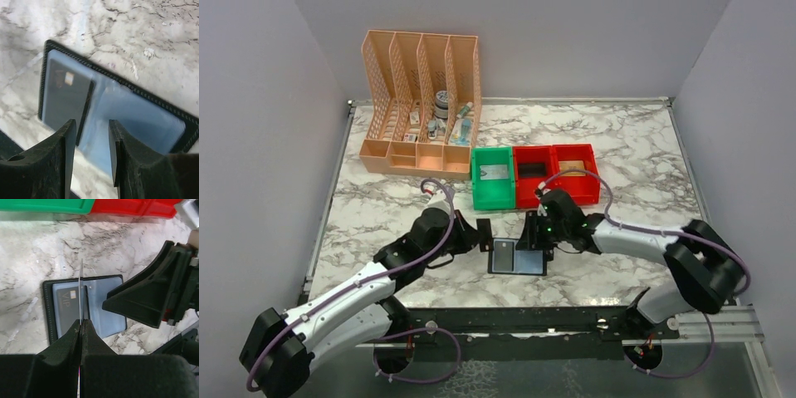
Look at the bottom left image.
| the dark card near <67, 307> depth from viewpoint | 24.9 cm |
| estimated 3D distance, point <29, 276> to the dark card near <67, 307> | 6.6 cm |
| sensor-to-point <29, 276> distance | 22.2 cm |
